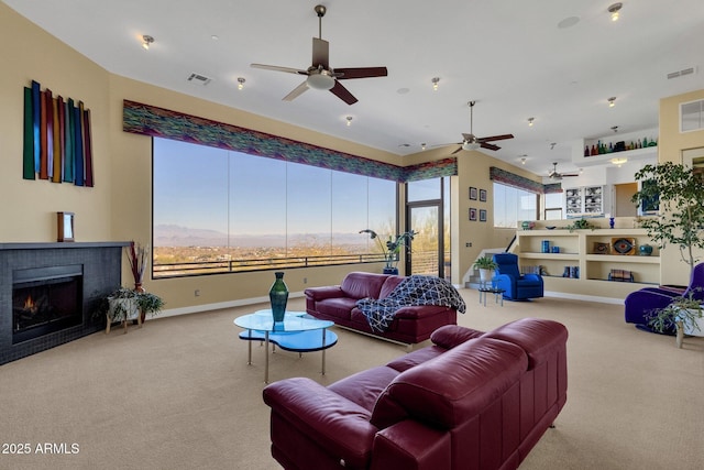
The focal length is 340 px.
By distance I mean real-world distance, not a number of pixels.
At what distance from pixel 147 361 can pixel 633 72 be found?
6.96 m

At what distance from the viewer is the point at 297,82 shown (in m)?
4.94

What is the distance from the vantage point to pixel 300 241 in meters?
7.06

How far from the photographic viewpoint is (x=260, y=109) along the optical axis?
607 cm

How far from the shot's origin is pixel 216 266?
585cm

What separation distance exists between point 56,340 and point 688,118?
920cm

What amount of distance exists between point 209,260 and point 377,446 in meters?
5.29

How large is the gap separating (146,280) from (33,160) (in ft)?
6.78

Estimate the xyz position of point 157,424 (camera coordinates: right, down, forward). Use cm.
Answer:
(-129, 126, 227)

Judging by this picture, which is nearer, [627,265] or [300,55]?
[300,55]

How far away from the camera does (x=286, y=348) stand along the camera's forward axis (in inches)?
117

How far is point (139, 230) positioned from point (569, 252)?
8.30 m

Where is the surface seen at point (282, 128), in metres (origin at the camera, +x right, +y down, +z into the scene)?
(-1.36, -2.08, 6.65)

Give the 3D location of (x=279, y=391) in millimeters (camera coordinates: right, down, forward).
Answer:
(-333, 721, 1577)

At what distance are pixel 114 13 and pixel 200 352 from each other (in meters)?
3.61

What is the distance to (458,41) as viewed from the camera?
13.0 ft

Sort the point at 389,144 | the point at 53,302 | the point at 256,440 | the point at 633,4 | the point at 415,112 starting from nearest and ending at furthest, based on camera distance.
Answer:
the point at 256,440 < the point at 633,4 < the point at 53,302 < the point at 415,112 < the point at 389,144

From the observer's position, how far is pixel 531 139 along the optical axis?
8008 millimetres

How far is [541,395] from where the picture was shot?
185 cm

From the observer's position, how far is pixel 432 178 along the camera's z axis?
28.9 ft

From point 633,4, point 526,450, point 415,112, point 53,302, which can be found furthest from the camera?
point 415,112

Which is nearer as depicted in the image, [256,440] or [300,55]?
[256,440]

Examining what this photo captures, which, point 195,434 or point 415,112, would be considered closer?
point 195,434
